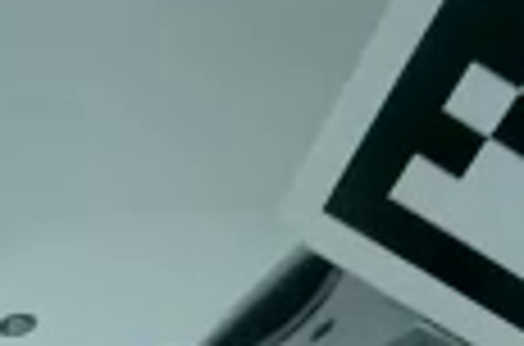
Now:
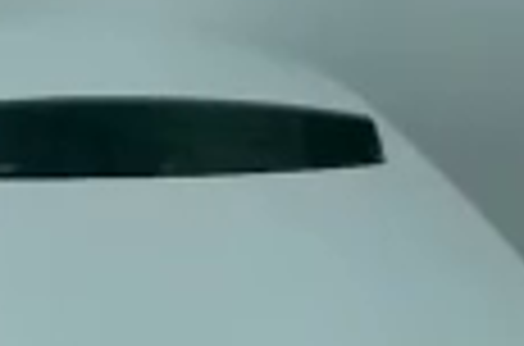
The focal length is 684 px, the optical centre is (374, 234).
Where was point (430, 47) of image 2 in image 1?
hidden
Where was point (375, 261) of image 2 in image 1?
out of view
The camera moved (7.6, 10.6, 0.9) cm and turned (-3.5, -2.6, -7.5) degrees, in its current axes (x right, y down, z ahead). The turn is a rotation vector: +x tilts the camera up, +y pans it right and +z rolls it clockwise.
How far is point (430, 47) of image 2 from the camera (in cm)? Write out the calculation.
In image 1: hidden, so can't triangulate
Estimated depth: about 71.0 cm
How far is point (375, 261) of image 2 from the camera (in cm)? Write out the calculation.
In image 1: out of view, so can't triangulate
Estimated depth: about 38.4 cm
